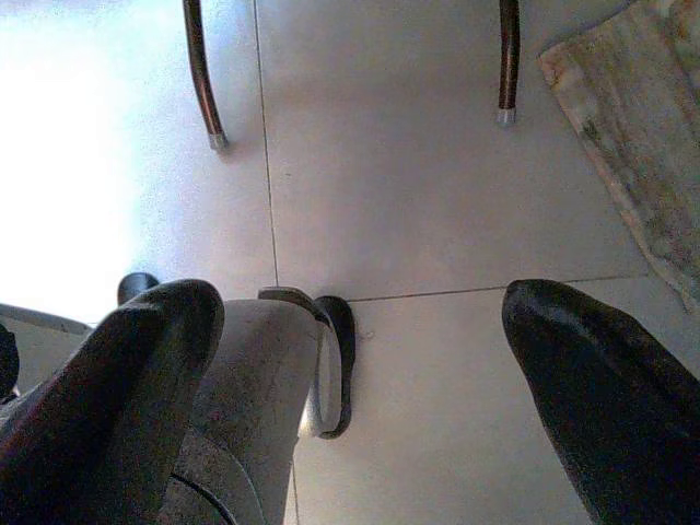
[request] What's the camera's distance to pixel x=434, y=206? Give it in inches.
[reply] 23.5 in
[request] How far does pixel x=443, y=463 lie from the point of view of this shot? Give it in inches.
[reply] 23.6 in
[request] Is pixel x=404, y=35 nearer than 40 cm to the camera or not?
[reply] No
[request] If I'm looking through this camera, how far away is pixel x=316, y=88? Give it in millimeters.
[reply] 603 mm
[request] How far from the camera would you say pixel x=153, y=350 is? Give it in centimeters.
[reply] 7.0 cm
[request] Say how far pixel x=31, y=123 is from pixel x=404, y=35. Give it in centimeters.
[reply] 55.0 cm
